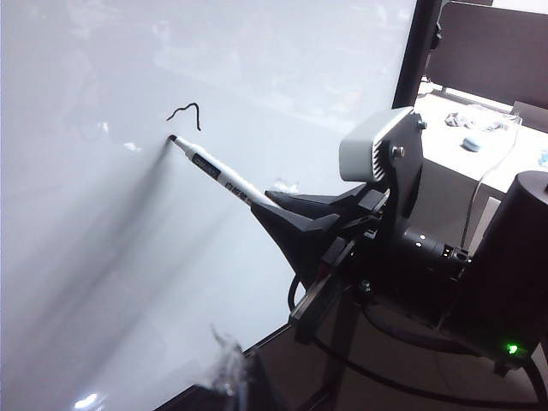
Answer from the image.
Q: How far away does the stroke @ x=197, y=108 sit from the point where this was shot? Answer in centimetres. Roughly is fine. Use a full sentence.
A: The stroke @ x=197, y=108 has a depth from the camera of 34 cm.
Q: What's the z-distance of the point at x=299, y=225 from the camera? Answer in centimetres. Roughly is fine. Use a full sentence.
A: The range from the camera to the point at x=299, y=225 is 27 cm.
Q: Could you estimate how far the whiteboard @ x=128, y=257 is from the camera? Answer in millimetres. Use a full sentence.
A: The range from the camera to the whiteboard @ x=128, y=257 is 357 mm.
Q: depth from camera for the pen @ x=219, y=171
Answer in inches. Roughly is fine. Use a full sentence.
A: The z-distance from the camera to the pen @ x=219, y=171 is 12 in.
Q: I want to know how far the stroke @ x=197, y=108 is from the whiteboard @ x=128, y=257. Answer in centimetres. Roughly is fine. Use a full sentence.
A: Between the stroke @ x=197, y=108 and the whiteboard @ x=128, y=257, the distance is 15 cm.
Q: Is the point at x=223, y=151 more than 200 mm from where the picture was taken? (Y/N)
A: Y
